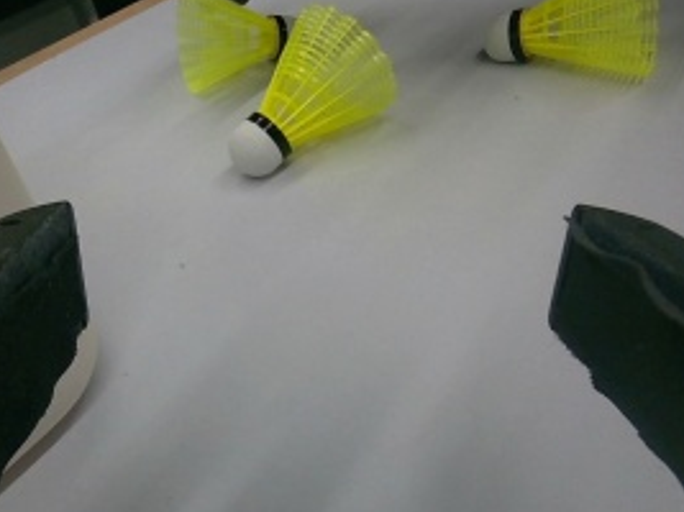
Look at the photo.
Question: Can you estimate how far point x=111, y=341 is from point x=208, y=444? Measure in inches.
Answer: 2.4 inches

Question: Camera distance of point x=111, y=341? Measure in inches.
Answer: 7.6 inches

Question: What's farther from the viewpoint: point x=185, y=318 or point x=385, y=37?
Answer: point x=385, y=37

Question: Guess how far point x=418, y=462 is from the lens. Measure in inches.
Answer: 5.9 inches

